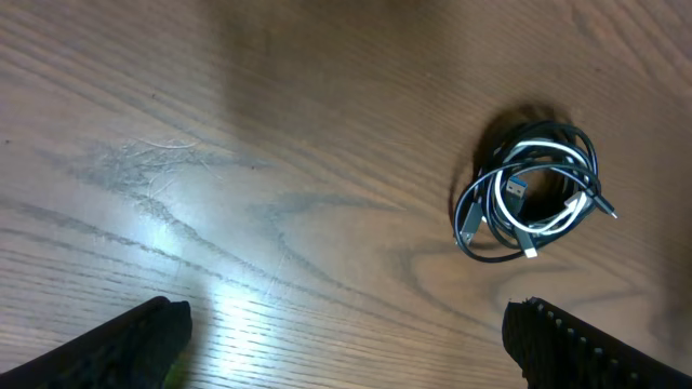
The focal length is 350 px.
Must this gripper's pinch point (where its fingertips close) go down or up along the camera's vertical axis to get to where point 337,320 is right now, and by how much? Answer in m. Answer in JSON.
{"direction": "down", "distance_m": 0.066}

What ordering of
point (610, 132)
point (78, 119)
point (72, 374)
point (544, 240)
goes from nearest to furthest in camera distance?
point (72, 374) → point (78, 119) → point (544, 240) → point (610, 132)

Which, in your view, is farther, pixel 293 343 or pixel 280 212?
pixel 293 343

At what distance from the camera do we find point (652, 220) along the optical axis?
35.0cm

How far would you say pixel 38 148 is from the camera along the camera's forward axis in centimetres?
19.8

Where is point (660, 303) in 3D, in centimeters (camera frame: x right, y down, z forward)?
(34.6, 12.0, 38.6)

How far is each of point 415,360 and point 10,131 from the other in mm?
328

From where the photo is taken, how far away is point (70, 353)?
64 mm

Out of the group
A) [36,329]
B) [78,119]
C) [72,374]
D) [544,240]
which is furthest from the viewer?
[544,240]

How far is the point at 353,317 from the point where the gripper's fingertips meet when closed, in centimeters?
19.7

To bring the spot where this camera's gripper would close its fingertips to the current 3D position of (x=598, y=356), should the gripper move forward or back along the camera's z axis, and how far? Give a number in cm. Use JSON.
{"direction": "back", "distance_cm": 2.8}

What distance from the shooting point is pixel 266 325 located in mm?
263

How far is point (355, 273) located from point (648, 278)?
1.082 ft

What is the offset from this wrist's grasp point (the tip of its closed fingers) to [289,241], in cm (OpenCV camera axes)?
(-4.1, -0.1, 15.6)

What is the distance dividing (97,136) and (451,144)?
235 mm

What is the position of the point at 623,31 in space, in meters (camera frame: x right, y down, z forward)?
(0.227, -0.135, 0.286)

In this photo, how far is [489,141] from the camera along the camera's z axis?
10.89 inches

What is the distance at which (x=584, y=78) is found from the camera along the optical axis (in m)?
0.287

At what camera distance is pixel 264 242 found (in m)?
0.247

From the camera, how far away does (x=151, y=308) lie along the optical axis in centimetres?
8.6

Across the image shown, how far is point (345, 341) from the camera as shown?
0.937 ft

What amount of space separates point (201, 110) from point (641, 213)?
407 mm

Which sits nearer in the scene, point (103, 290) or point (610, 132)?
point (103, 290)

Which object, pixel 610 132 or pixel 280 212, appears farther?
pixel 610 132

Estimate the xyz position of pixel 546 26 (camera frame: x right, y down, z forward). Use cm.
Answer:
(15.2, -12.9, 26.6)

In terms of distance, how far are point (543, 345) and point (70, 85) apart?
0.251m

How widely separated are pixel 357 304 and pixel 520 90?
0.212 metres
